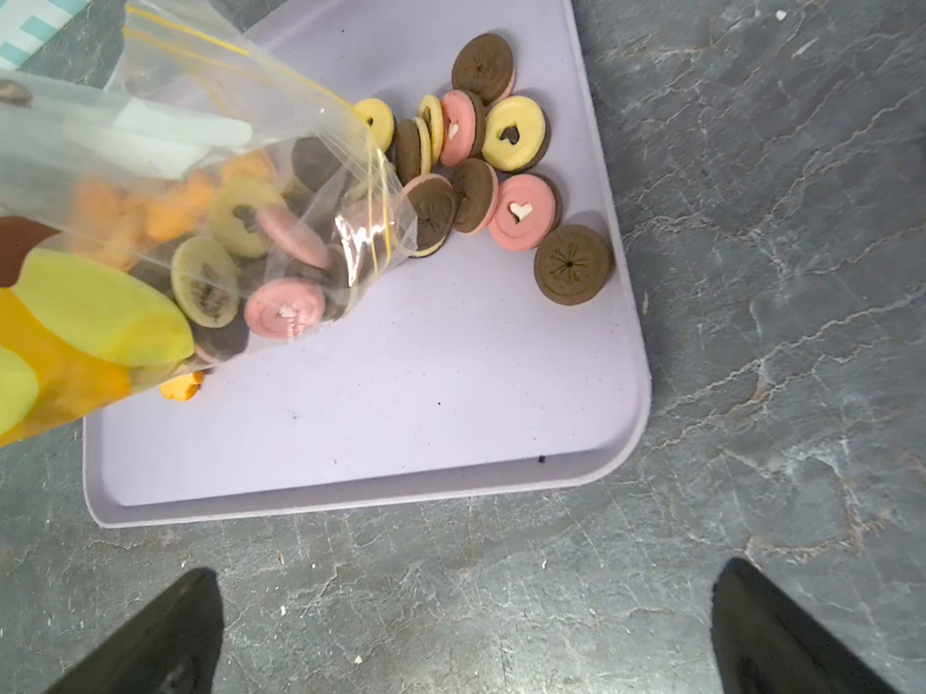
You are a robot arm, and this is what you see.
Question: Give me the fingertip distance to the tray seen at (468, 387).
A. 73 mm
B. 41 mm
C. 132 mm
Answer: C. 132 mm

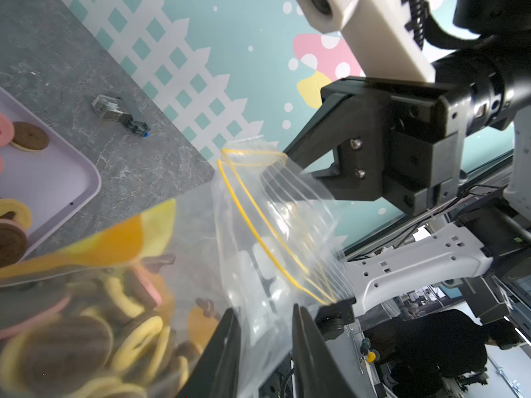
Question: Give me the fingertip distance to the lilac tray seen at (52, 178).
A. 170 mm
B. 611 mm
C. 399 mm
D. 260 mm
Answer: D. 260 mm

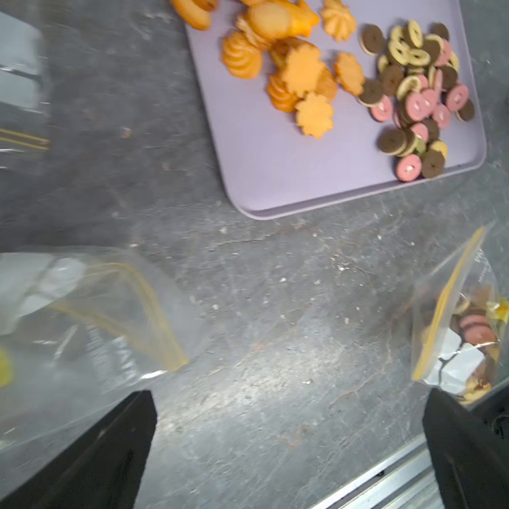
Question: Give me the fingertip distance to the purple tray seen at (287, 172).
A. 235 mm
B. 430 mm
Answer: A. 235 mm

